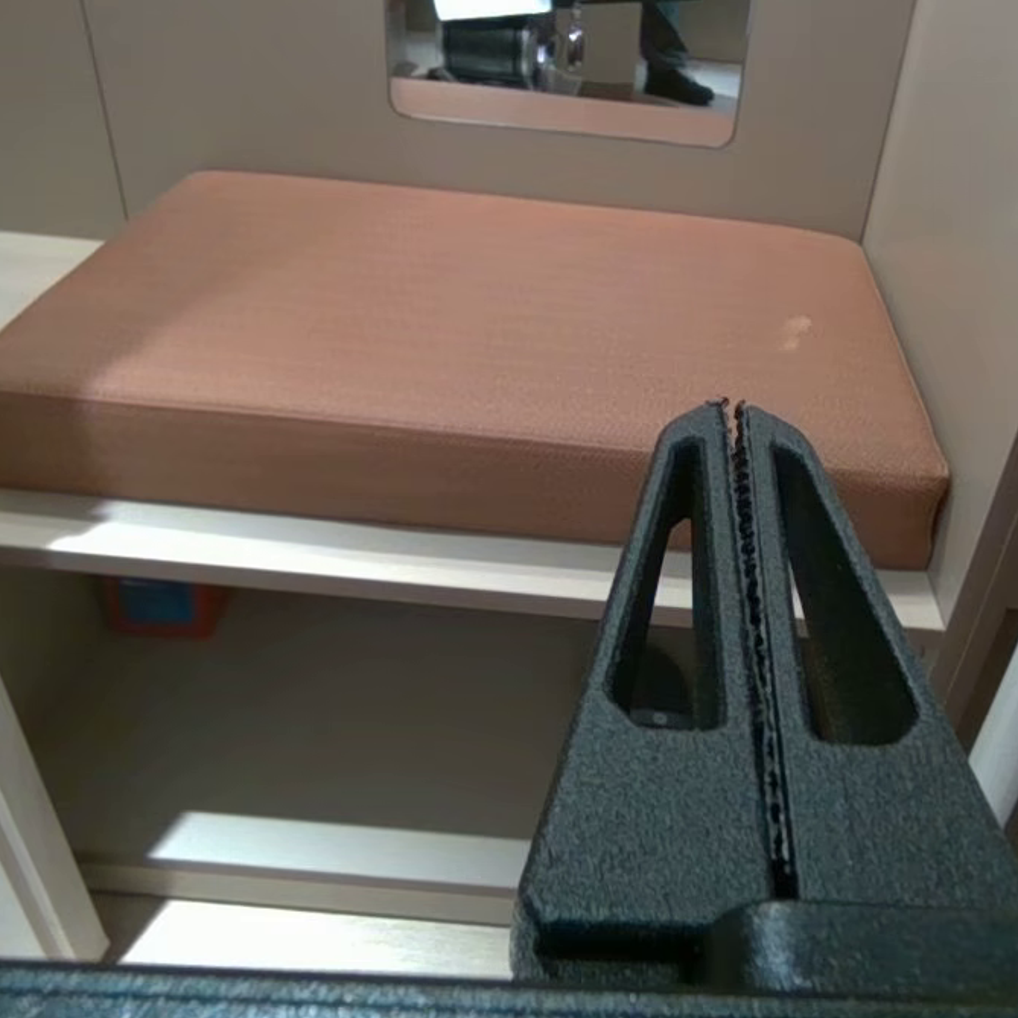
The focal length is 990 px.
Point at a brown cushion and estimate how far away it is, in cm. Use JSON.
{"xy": [446, 332], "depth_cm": 74.9}
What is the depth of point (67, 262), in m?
0.999
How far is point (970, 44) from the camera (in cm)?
71.2
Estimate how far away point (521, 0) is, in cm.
90.8
